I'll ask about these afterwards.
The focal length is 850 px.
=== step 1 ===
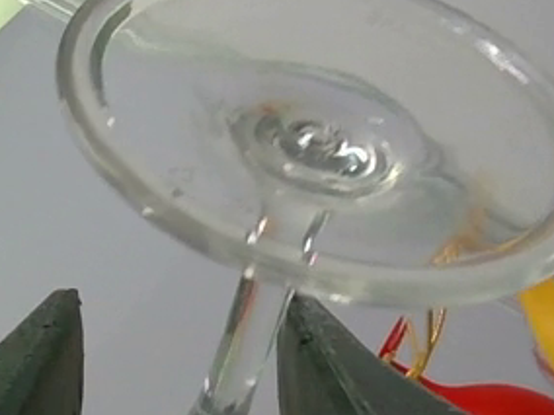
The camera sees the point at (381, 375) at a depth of 10.5 centimetres.
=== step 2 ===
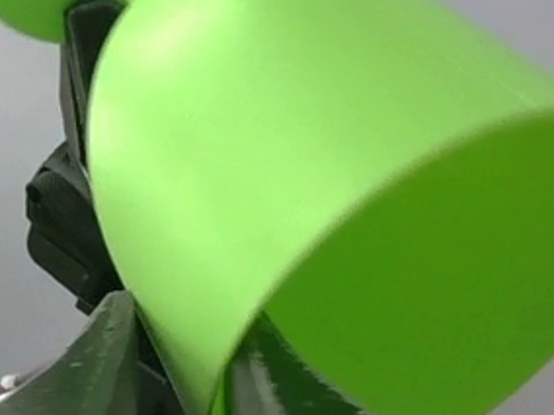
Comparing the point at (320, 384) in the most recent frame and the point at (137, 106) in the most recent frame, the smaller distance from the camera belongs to the point at (320, 384) in the most recent frame.
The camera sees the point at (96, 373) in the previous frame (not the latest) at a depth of 81.4 centimetres.
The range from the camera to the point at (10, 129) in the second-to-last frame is 93.9 centimetres.
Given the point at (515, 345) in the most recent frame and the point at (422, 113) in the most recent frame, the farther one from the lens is the point at (515, 345) in the most recent frame.
